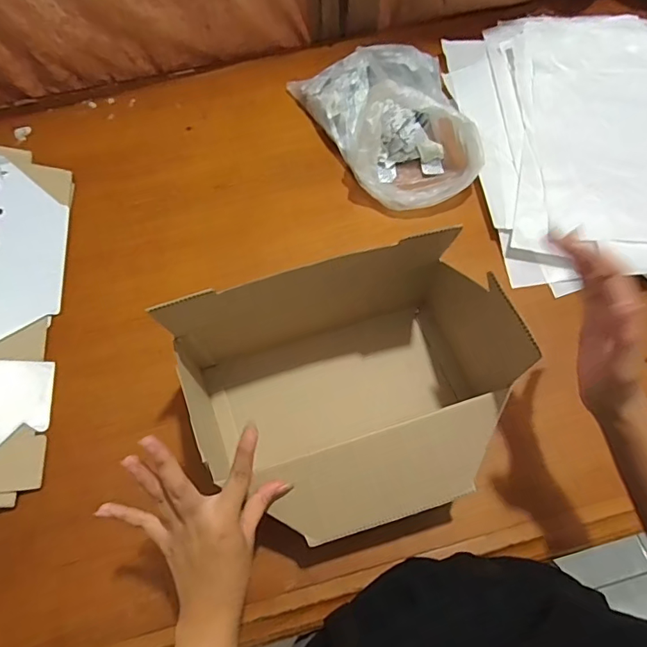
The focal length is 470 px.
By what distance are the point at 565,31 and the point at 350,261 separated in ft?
1.603

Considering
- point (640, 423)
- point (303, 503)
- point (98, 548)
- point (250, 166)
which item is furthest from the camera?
point (250, 166)

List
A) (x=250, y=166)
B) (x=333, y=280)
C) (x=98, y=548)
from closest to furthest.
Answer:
(x=98, y=548) → (x=333, y=280) → (x=250, y=166)

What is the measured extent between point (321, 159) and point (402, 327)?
27.0 centimetres

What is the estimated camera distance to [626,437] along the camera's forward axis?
339 mm

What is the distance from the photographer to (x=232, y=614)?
339 millimetres

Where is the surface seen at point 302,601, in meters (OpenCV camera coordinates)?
(-0.020, 0.268, 0.453)

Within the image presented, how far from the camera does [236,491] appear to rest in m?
0.354

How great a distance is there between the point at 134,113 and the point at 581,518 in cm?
77.3

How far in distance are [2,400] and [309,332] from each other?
1.141 feet

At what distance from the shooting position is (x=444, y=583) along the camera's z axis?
34.8 centimetres

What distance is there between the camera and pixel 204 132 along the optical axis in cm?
67.1

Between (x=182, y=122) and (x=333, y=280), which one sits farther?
(x=182, y=122)

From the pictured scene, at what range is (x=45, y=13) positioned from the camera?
0.580 m

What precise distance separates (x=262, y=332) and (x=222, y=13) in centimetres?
45.3

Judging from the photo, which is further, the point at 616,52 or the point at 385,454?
the point at 616,52

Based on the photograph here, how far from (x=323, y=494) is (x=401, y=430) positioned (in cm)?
8.8

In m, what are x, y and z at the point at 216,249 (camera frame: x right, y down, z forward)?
(-0.140, -0.097, 0.612)

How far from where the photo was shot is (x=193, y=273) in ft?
1.972

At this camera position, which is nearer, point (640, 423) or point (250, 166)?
point (640, 423)

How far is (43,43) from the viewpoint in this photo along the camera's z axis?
0.623 m

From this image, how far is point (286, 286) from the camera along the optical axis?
0.562 m

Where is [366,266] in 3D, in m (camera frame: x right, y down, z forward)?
(0.052, -0.069, 0.573)
